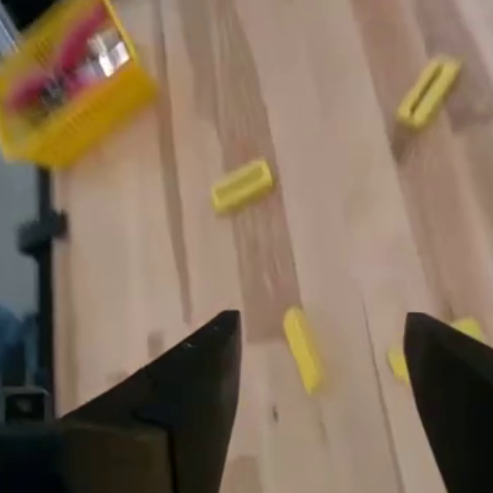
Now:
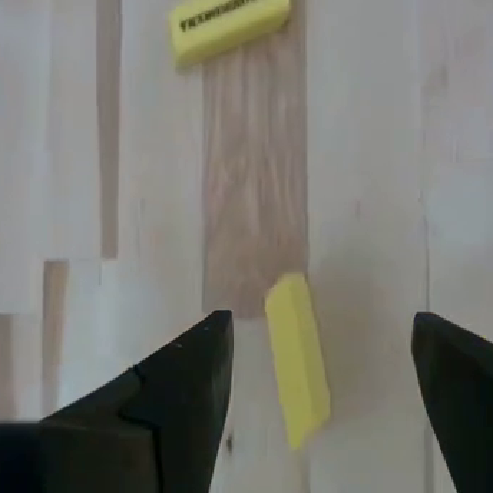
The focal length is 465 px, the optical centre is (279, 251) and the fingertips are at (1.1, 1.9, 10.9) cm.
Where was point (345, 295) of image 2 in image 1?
[323, 314]
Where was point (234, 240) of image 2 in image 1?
[260, 300]
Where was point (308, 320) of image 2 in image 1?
[307, 330]
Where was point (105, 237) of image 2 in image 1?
[184, 311]
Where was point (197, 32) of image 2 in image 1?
[225, 196]
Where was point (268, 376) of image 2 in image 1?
[291, 368]
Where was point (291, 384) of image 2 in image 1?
[304, 360]
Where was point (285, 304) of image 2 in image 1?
[294, 324]
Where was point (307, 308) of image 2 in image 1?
[305, 324]
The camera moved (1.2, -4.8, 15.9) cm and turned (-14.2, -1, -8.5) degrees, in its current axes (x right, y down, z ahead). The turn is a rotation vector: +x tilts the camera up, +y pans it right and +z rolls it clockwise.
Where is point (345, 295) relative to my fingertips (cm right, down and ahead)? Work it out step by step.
Match in image 1: (323, 314)
Lens distortion: small
Without the rotation = (323, 314) rotated by (14.2, 1, 8.5) degrees = (330, 205)
Disparity in y = 205 - 295 = -90 px
Pixels from centre = 205 - 251 = -46 px
Depth = (focal length * move down - pixels from centre * move ahead) / disparity = (465 * (-4.8) - (-46) * 15.9) / (-90) = (-2232 - (-731.4)) / (-90) = -1500.6 / (-90) = 16.7 cm
Right of the camera = (x - centre x) * depth / focal length = (345 - 279) * 16.7 / 465 = 2.4 cm
Down from the camera = (y - centre y) * depth / focal length = (295 - 251) * 16.7 / 465 = 1.6 cm
Offset = (right, down, depth) - fingertips = (2.4, 1.6, 16.7) - (1.1, 1.9, 10.9) = (1.3, -0.3, 5.8) cm
If I closed now, would that point be between the fingertips? no
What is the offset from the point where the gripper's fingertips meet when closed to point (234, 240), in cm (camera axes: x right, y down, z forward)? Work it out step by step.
Match in image 1: (260, 300)
Lens distortion: small
Without the rotation = (260, 300) rotated by (14.2, 1, 8.5) degrees = (270, 182)
Disparity in y = 182 - 240 = -58 px
Pixels from centre = 182 - 251 = -69 px
Depth = (focal length * move down - pixels from centre * move ahead) / disparity = (465 * (-4.8) - (-69) * 15.9) / (-58) = (-2232 - (-1097.1)) / (-58) = -1134.9 / (-58) = 19.6 cm
Right of the camera = (x - centre x) * depth / focal length = (234 - 279) * 19.6 / 465 = -1.9 cm
Down from the camera = (y - centre y) * depth / focal length = (240 - 251) * 19.6 / 465 = -0.5 cm
Offset = (right, down, depth) - fingertips = (-1.9, -0.5, 19.6) - (1.1, 1.9, 10.9) = (-3.0, -2.4, 8.7) cm
If I closed now, would that point be between the fingertips? no
